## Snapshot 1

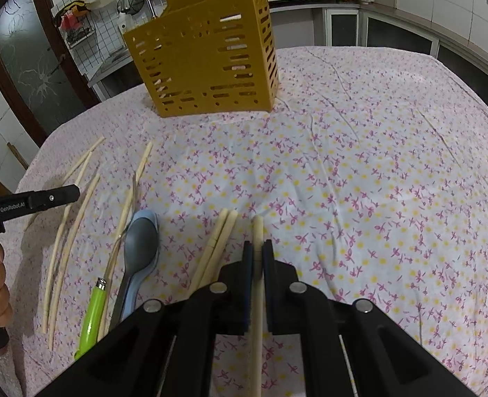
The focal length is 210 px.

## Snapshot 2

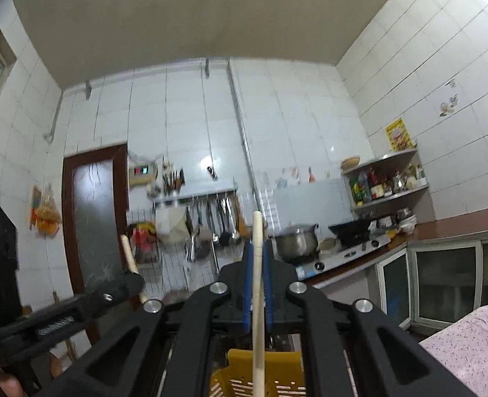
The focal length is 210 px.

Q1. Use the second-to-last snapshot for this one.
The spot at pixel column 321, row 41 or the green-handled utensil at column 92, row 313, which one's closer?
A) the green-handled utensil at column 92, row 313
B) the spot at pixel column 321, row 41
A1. A

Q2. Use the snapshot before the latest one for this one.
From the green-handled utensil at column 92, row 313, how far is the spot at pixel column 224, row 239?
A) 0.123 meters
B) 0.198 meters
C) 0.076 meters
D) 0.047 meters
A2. A

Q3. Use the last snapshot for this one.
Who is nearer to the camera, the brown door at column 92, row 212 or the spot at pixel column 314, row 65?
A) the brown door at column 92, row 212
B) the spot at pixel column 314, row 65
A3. A

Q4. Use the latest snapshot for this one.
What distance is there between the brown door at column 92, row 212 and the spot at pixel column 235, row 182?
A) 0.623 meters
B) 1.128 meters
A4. B

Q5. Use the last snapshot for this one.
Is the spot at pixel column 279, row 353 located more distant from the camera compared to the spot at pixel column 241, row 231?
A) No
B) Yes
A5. A

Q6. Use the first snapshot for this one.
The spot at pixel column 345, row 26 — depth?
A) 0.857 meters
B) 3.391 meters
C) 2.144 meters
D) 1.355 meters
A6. A

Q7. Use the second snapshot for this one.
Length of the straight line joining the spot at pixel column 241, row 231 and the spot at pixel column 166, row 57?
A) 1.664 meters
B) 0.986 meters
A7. A

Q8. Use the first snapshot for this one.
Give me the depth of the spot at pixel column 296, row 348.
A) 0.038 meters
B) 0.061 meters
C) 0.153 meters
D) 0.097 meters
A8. D

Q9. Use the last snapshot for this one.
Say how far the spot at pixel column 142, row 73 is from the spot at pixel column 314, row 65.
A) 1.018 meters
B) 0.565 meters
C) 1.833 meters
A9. C

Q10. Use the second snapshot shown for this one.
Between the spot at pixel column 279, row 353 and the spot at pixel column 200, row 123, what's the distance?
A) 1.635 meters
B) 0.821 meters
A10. A

